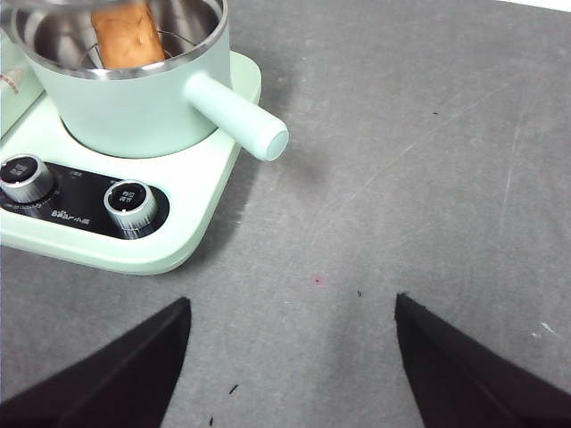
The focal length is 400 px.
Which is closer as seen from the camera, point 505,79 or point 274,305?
point 274,305

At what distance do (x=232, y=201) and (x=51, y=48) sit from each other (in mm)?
193

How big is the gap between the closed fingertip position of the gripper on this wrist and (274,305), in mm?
216

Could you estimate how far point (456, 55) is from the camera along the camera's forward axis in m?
0.542

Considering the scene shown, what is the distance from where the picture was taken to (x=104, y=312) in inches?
12.65

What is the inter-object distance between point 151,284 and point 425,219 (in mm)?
258

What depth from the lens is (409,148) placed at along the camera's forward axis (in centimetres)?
44.2

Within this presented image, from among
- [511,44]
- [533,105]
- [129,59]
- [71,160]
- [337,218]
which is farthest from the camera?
[511,44]

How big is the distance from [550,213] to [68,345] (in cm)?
44.8

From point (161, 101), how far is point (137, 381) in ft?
0.817

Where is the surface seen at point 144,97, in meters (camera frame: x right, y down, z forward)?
(-0.106, -0.083, 0.290)

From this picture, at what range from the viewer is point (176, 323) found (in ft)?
0.350

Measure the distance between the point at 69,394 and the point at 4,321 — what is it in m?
0.306

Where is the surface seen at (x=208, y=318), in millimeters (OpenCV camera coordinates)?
(-68, 85, 324)

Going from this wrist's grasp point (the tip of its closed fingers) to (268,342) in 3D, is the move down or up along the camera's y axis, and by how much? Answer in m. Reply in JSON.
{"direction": "down", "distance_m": 0.073}

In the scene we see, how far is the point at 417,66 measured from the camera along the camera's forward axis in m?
0.525

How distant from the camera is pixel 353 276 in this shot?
0.352 m

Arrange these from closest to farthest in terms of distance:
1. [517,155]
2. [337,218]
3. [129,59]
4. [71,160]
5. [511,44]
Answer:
[129,59] → [71,160] → [337,218] → [517,155] → [511,44]

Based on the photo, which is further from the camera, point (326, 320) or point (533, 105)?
point (533, 105)

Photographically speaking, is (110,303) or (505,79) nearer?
(110,303)

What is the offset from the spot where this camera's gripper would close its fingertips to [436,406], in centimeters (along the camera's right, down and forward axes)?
(3.3, 1.5, -2.9)

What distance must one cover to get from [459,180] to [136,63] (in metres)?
0.324

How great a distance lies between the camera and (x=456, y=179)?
0.420m

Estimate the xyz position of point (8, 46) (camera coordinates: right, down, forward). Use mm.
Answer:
(-246, -144, 346)

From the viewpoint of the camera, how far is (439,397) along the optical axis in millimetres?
92

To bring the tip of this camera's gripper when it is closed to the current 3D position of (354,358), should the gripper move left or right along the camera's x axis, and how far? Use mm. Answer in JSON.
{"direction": "right", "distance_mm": 47}

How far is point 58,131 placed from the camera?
0.352m
